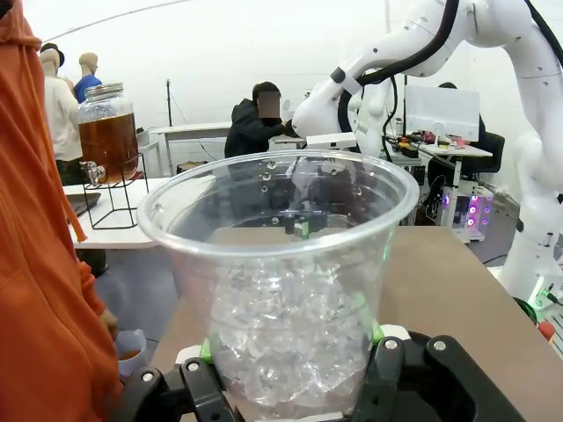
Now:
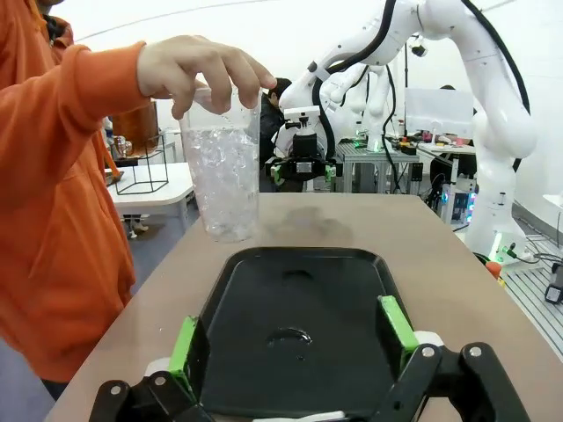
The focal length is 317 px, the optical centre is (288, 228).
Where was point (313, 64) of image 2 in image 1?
[339, 72]
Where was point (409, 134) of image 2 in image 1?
[407, 133]
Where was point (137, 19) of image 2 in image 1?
[119, 14]
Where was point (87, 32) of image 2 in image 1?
[67, 29]
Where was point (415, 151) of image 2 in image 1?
[417, 153]
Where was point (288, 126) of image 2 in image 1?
[311, 159]
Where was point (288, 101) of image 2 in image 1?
[306, 120]
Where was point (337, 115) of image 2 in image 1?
[366, 137]
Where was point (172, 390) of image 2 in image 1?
on the gripper
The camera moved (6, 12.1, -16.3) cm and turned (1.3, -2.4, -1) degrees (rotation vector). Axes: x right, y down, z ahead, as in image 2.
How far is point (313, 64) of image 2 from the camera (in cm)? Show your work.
Same point in image 1: (339, 72)
Lens distortion: too large to triangulate
Estimated depth ~ 69.9 cm
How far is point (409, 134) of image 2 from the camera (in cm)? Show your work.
Same point in image 1: (407, 133)
Lens distortion: too large to triangulate
Estimated depth ~ 275.2 cm
